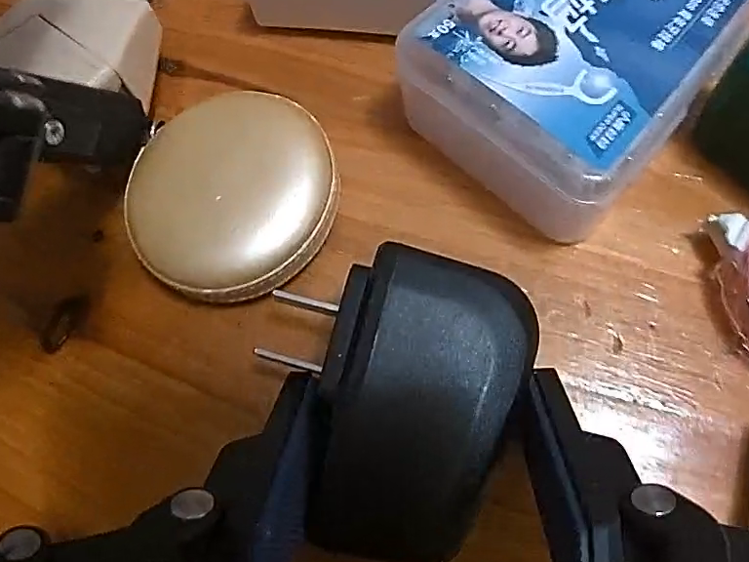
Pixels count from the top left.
| the black plug adapter measured width | 0.03 m. |
| depth of the black plug adapter | 0.10 m. |
